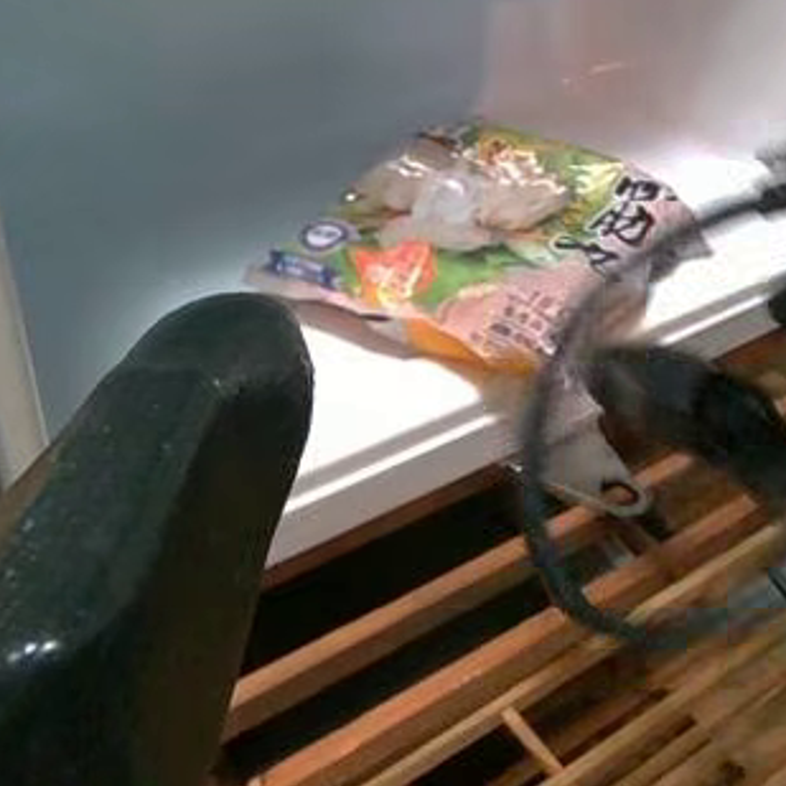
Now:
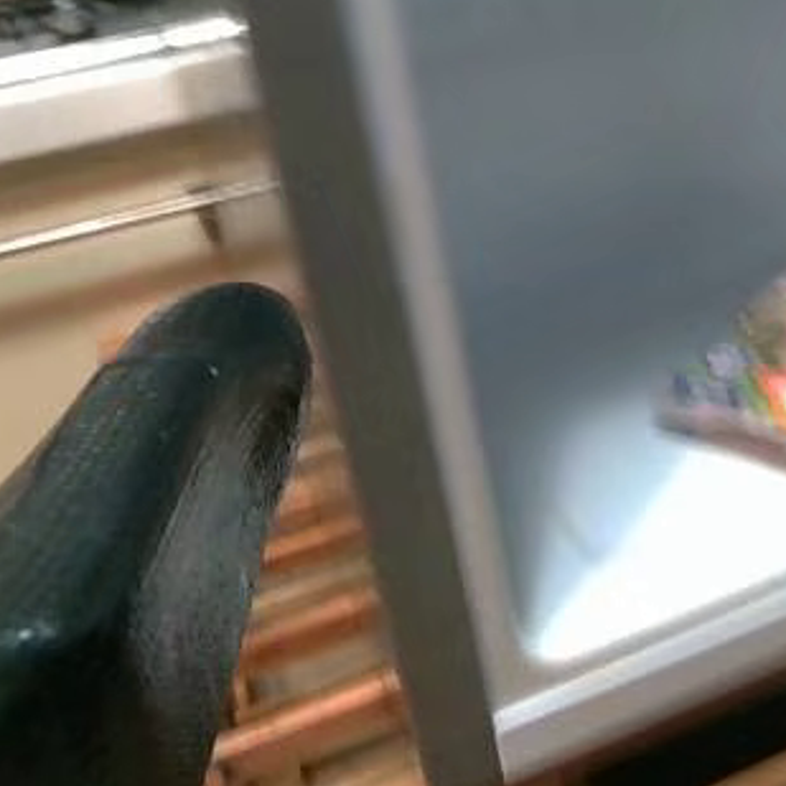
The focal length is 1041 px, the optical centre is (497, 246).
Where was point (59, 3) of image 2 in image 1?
out of view
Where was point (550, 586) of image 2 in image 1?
hidden
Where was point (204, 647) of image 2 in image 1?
on the gripper
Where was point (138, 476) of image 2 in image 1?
on the gripper
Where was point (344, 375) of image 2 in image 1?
out of view
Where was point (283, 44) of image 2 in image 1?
out of view
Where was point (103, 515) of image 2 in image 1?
on the gripper
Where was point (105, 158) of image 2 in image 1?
out of view
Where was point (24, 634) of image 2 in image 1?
on the gripper
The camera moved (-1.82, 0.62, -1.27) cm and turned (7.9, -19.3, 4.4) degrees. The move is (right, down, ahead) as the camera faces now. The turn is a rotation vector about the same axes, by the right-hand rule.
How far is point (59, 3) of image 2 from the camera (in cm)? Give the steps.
In image 1: out of view, so can't triangulate
Depth ≈ 81.4 cm
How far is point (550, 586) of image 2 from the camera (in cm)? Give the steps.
In image 1: hidden, so can't triangulate
Depth ≈ 33.6 cm
